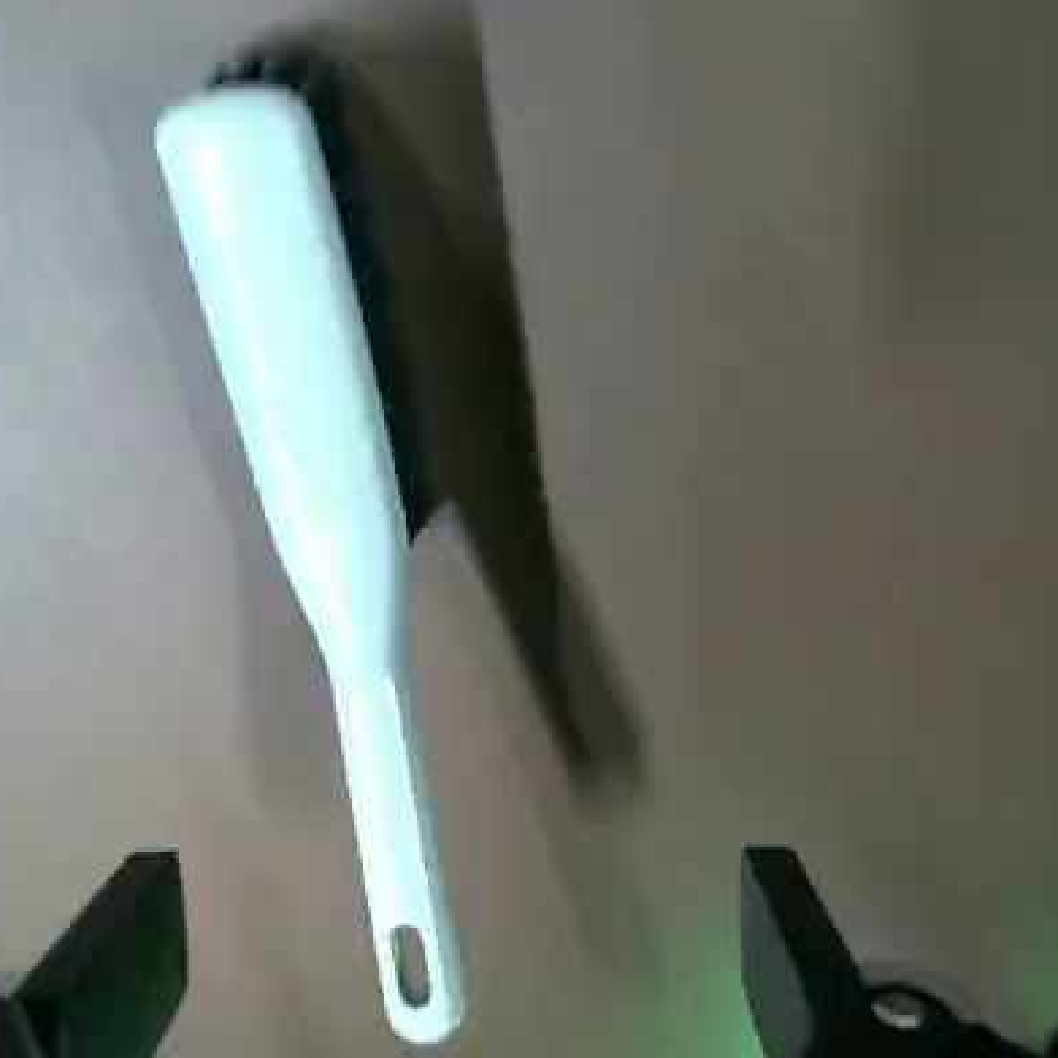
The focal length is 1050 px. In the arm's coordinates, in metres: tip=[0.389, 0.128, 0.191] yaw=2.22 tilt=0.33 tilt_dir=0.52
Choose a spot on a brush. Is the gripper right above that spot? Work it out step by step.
Brush: pixel (309, 469)
Where the gripper would land: (529, 416)
Offset right in the image ~ -0.053 m
Offset up in the image ~ 0.008 m, ignoring height (the point only appears below the landing spot because of the viewpoint)
Image right, in the arm's axes = (cos(yaw), sin(yaw)) = (cos(2.22), sin(2.22)) = (-0.605, 0.797)
Image up, in the arm's axes = (-sin(yaw), cos(yaw)) = (-0.797, -0.605)
Move = offset right * image right + offset up * image up = -0.053 * (-0.605, 0.797) + 0.008 * (-0.797, -0.605) = (0.026, -0.047) m
Goal = tip + move = (0.389, 0.128) + (0.026, -0.047) = (0.415, 0.081) m
Distance to move = sqrt(0.026**2 + (-0.047)**2) = 0.054 m
Lined up (within 0.02 m)? 0.054 >= 0.02, so no
